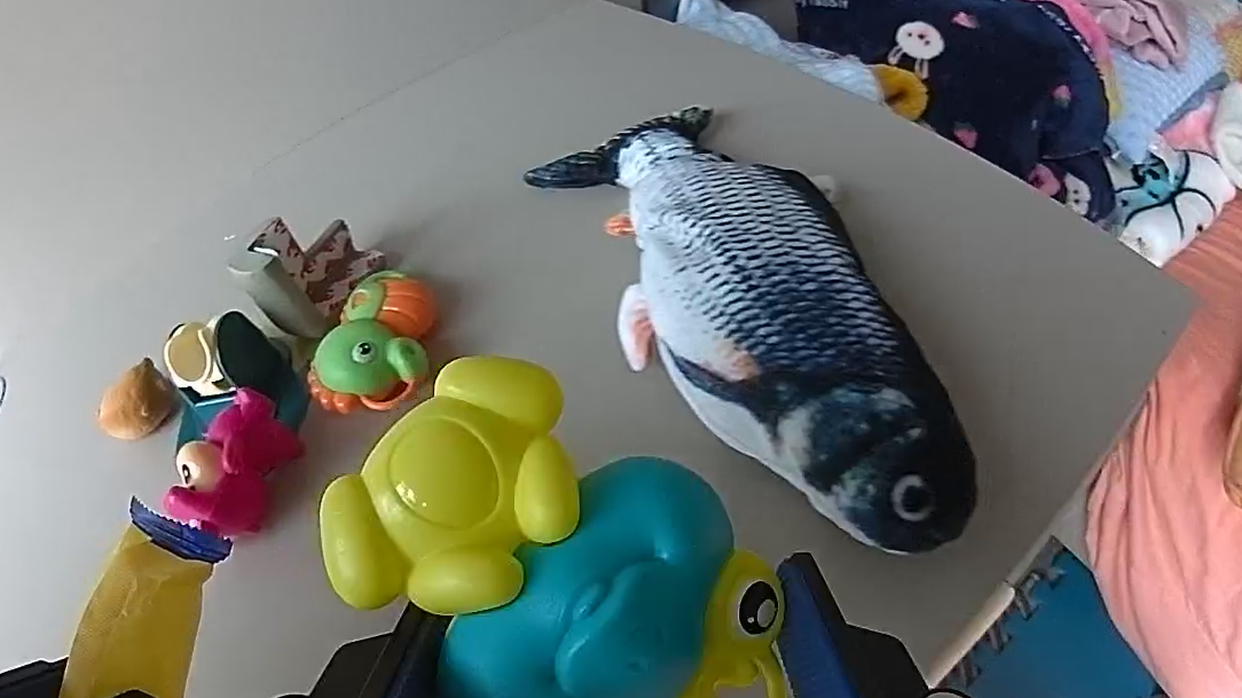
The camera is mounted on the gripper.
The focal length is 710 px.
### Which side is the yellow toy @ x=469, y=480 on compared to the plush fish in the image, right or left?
Left

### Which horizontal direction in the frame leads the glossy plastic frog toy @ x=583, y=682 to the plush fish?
Right

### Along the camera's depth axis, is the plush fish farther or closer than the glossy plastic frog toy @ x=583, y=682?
Farther

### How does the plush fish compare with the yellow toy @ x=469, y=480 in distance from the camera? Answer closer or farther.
Farther

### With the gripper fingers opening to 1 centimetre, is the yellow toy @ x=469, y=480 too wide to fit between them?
Yes

